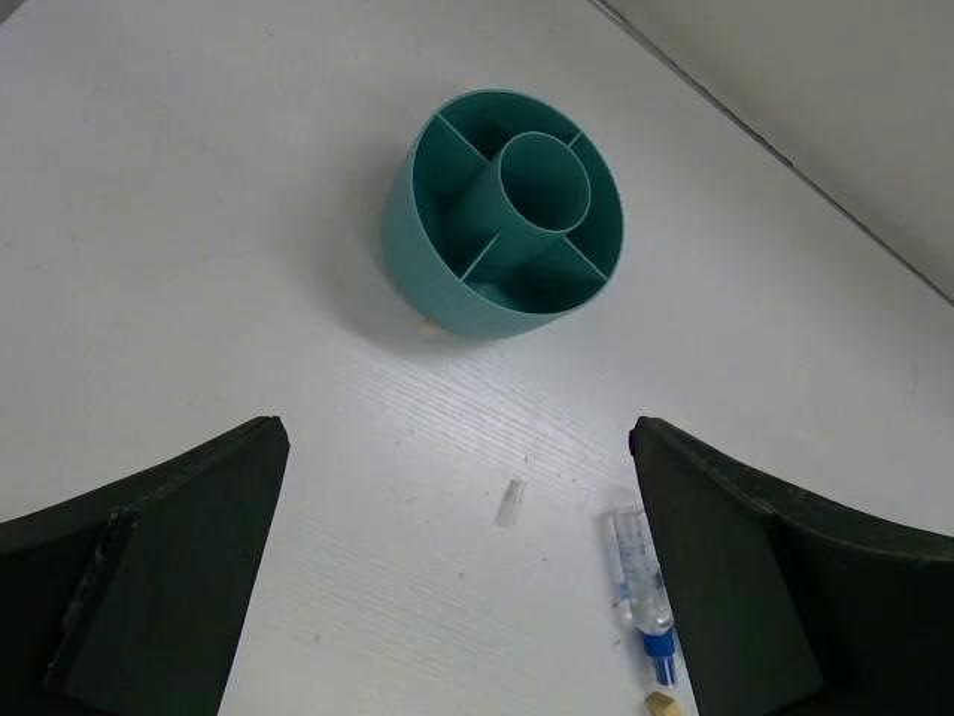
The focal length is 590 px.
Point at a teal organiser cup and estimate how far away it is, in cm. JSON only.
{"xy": [501, 220], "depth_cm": 33.5}
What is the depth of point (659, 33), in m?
0.581
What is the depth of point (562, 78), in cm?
51.2
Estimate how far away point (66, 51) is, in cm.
35.1
